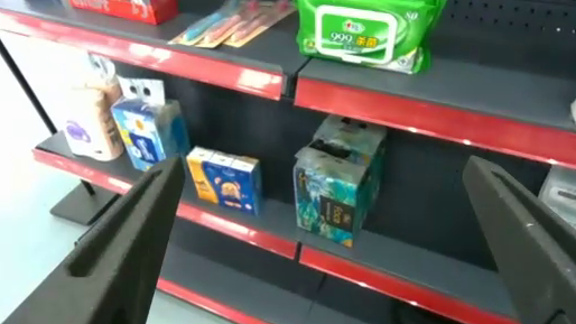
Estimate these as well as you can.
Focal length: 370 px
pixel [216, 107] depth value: 101.7 cm
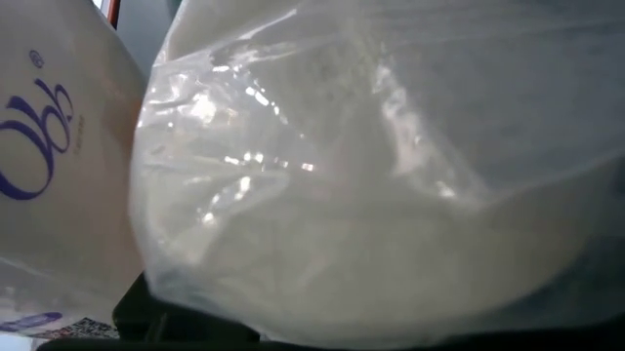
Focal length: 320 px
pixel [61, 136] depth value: 13.2 cm
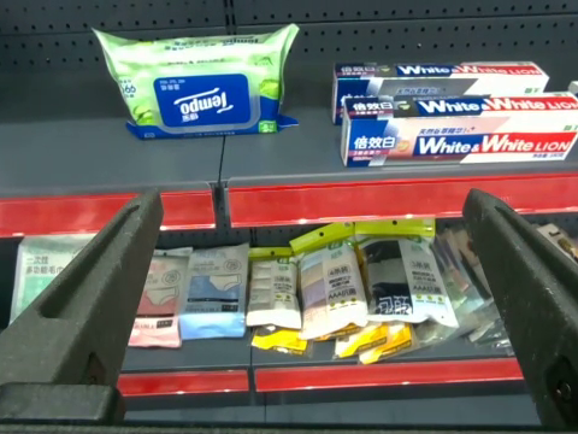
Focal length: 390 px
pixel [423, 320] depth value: 66.4 cm
